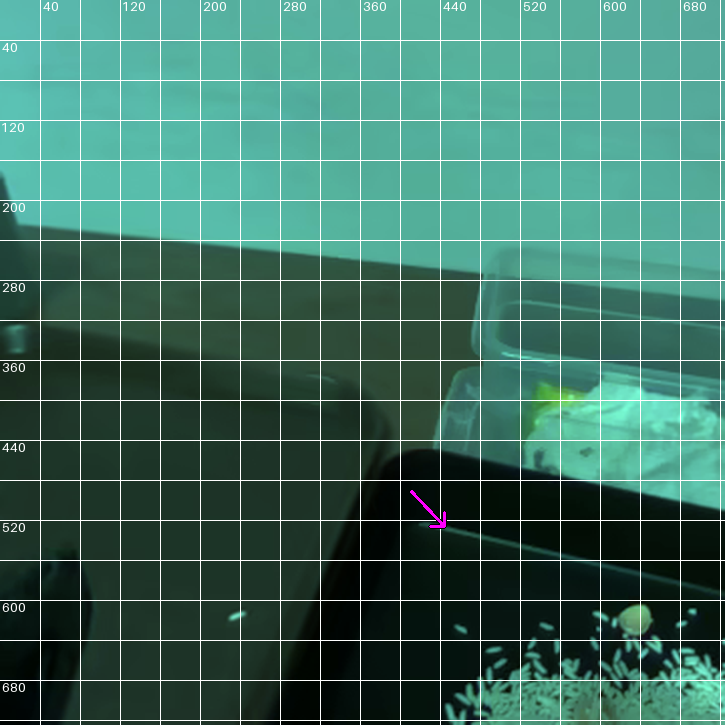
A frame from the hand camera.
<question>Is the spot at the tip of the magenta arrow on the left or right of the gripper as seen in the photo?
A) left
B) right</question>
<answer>B) right</answer>
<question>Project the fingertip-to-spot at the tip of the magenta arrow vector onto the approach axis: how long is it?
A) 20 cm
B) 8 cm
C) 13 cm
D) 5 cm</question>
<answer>A) 20 cm</answer>
